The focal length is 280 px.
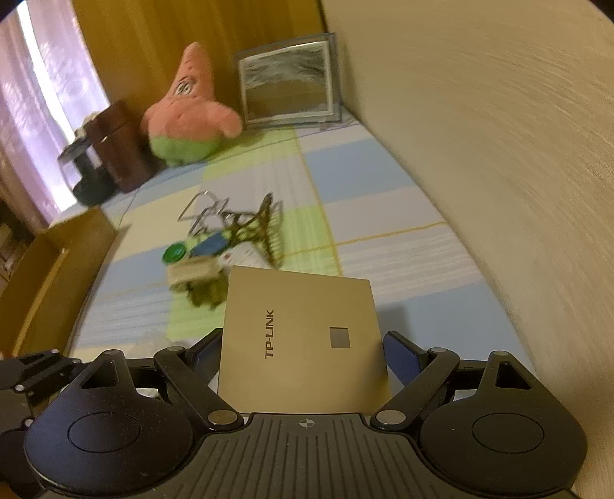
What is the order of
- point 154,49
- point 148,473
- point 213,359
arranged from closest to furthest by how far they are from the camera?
point 148,473 < point 213,359 < point 154,49

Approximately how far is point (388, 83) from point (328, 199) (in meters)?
0.172

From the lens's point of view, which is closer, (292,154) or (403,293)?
(403,293)

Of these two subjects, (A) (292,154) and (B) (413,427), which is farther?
(A) (292,154)

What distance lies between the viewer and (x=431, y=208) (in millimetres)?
282

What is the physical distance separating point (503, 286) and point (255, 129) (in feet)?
1.729

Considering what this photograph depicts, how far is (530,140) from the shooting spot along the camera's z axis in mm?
118

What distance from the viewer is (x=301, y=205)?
0.333 m

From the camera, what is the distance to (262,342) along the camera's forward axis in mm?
125

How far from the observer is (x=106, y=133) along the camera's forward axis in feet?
1.429

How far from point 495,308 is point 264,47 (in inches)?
22.16

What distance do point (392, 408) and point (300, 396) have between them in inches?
2.41

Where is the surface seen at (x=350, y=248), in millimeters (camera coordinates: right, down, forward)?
(42, -15, 270)

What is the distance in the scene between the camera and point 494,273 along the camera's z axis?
0.203 metres

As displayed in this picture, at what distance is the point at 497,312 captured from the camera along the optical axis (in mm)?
188

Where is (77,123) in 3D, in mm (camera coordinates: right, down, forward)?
(-1277, -793, 1072)

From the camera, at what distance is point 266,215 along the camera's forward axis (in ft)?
1.015

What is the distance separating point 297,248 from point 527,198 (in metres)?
0.211

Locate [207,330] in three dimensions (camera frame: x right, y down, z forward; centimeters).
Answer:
(-8.9, 5.9, 24.2)

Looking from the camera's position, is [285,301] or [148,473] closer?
[148,473]

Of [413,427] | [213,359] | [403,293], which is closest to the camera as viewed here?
[413,427]

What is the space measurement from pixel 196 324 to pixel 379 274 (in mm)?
171

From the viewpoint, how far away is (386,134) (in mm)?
376
